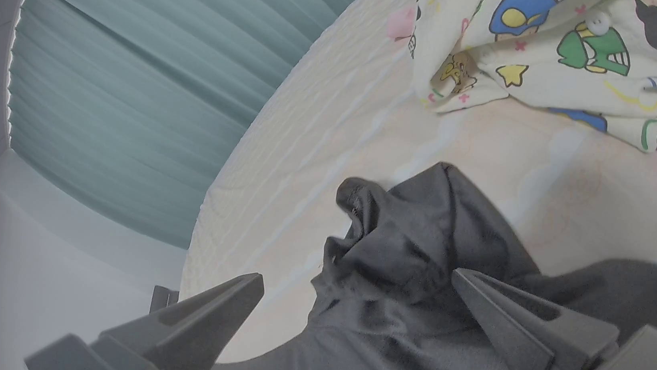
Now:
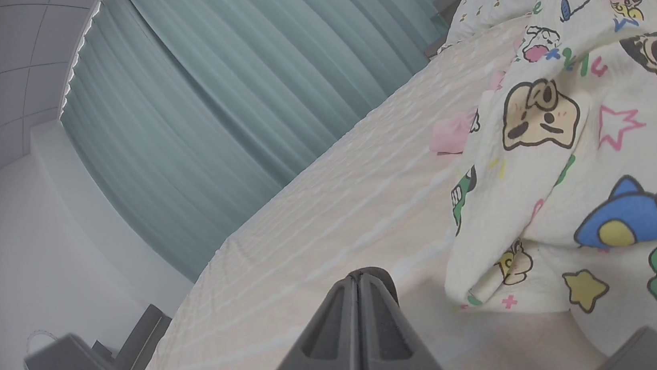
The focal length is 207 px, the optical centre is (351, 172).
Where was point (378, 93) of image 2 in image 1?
[329, 14]
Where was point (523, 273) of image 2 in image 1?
[470, 85]
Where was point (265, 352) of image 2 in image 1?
[279, 236]
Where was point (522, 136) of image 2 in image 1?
out of view
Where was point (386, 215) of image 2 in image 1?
[359, 93]
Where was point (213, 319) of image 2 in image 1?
[220, 251]
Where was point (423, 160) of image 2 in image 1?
[383, 48]
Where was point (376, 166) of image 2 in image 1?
[341, 67]
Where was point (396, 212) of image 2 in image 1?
[366, 87]
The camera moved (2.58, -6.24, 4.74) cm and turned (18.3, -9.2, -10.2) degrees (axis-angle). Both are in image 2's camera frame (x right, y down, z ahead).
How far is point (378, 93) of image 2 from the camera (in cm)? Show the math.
Same point in image 1: (329, 14)
Lens distortion: too large to triangulate
Depth ~ 123.3 cm
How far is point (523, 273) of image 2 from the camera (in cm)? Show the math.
Same point in image 1: (470, 85)
Lens distortion: too large to triangulate
Depth ~ 8.9 cm
